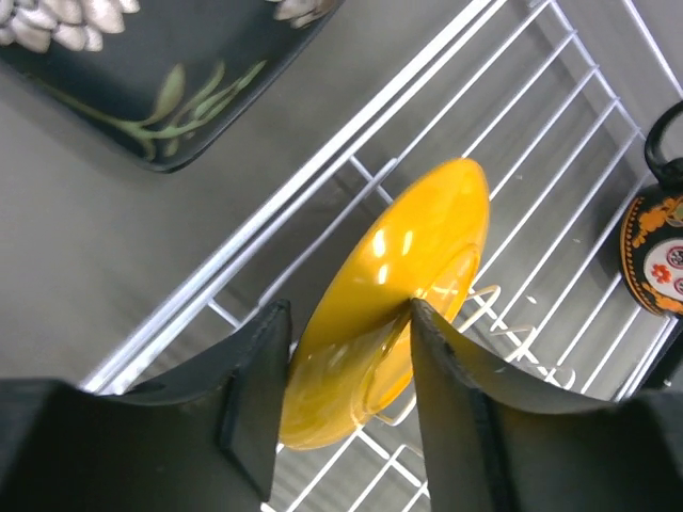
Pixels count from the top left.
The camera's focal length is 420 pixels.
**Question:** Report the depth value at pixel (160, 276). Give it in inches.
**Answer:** ~8.6 in

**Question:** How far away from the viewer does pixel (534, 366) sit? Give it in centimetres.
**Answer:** ~30.6 cm

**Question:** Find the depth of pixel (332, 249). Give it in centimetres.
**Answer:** ~25.1 cm

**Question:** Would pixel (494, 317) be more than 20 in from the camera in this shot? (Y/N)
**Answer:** N

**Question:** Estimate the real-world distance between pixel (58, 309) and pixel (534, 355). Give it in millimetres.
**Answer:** ~303 mm

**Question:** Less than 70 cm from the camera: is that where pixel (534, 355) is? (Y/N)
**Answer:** Y

